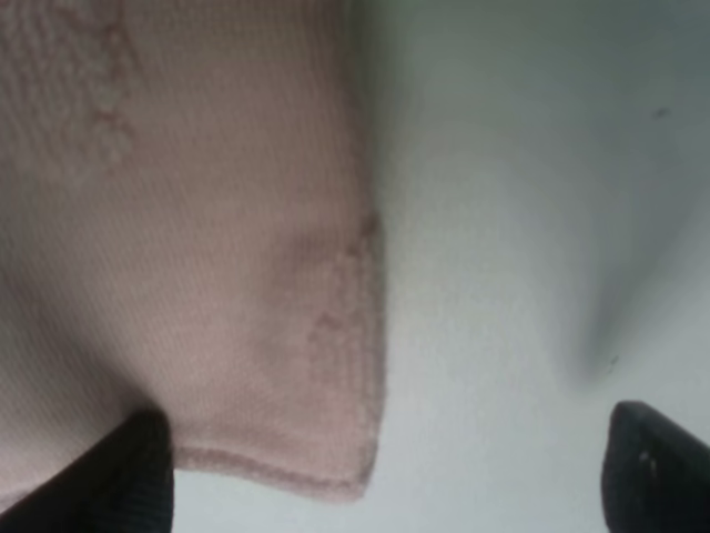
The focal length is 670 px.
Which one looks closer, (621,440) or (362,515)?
(621,440)

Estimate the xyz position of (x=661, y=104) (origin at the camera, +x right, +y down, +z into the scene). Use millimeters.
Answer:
(47, -24, 104)

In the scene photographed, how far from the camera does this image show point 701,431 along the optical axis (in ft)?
0.48

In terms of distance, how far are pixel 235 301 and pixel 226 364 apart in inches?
0.52

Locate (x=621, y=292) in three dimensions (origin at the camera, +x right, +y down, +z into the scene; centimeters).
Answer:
(4.9, 0.5, 12.3)

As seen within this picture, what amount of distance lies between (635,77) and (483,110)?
0.90 inches

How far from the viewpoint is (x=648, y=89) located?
10.3 cm

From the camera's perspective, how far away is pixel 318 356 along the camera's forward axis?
0.388 ft

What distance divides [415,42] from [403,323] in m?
0.05

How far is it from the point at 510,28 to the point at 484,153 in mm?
19

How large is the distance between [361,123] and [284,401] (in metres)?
0.05

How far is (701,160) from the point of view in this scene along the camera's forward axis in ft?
0.36

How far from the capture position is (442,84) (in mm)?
99

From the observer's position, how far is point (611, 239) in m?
0.12

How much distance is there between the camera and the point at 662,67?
0.332 ft

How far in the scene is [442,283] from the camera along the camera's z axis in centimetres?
11.8

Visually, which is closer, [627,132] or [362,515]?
[627,132]

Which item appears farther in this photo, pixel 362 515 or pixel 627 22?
pixel 362 515

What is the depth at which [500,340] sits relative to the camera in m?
0.13

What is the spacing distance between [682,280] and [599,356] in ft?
0.07

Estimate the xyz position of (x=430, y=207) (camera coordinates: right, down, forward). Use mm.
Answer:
(13, -9, 109)
